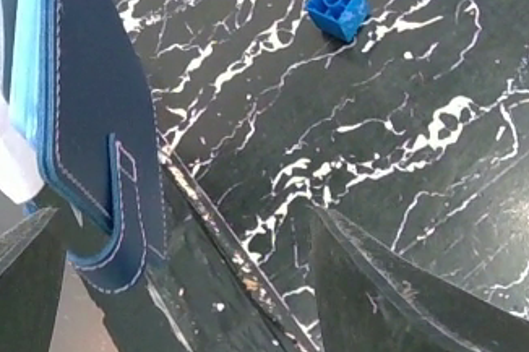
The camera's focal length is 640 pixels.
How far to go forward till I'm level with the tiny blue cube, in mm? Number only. 314
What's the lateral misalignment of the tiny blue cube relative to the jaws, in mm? 113 right
